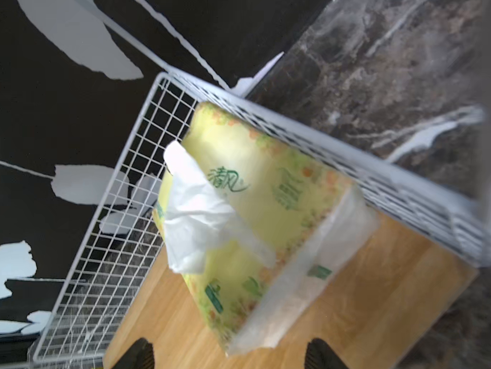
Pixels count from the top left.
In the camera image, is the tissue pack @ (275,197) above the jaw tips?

yes

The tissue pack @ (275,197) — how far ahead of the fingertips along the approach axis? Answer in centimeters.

3.9 centimeters

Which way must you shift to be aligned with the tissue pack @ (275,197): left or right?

right

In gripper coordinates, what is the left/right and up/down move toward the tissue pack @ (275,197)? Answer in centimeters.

right: 2.2 centimeters, then up: 4.3 centimeters

